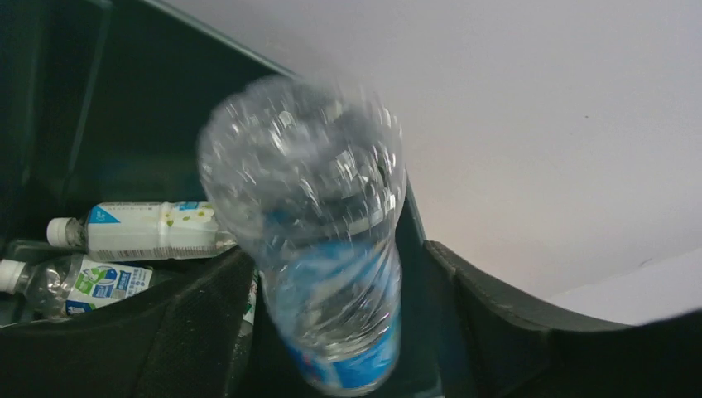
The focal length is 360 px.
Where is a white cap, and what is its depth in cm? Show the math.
Position in the image: (57, 224)
Edges: (59, 218), (59, 246)
Span in pixels = 246 − 218 = 28 px
Real span ≈ 2.9 cm
Distance from the camera = focal length × real span ÷ span in pixels = 360 × 2.9 ÷ 28 = 37.3 cm
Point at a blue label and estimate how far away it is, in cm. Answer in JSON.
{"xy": [101, 217], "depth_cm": 36.2}
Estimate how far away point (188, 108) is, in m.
0.310
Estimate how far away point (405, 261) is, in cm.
32.7
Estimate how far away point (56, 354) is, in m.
0.051
